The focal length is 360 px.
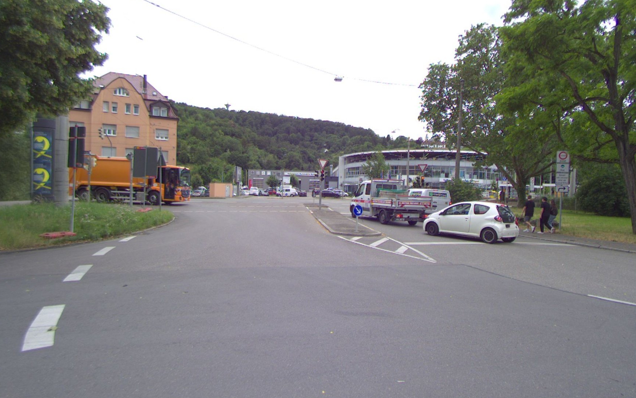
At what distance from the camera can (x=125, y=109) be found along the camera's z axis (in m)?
52.8

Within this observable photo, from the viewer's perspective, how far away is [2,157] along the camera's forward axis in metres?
55.5

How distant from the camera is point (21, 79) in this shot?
28.8 ft

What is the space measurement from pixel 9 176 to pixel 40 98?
62320mm

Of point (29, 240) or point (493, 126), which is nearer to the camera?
point (29, 240)

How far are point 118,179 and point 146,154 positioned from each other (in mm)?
8717

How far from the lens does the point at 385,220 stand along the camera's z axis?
18.9 meters

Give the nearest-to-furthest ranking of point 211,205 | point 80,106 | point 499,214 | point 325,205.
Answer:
point 499,214
point 211,205
point 325,205
point 80,106

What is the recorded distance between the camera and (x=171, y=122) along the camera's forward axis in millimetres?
55506

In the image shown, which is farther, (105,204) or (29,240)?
(105,204)

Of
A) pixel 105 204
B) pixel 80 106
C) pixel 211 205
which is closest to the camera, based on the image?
pixel 105 204

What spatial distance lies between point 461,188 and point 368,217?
1406 centimetres

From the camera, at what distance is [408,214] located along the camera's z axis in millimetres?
18184

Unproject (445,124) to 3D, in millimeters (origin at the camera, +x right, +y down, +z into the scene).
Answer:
(13453, -7549, 37910)

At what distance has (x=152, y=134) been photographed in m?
54.5

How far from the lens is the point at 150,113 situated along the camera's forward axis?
178 feet

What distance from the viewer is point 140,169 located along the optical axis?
63.0 feet

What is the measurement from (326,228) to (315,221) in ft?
9.69

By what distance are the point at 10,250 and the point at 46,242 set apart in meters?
1.21

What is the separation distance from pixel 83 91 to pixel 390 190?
14.5 meters

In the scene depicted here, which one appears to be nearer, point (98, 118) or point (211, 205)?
point (211, 205)

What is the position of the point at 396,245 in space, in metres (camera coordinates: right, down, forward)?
(2.24, 1.27, 10.31)

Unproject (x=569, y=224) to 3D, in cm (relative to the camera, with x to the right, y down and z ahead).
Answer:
(1308, 125, 1884)
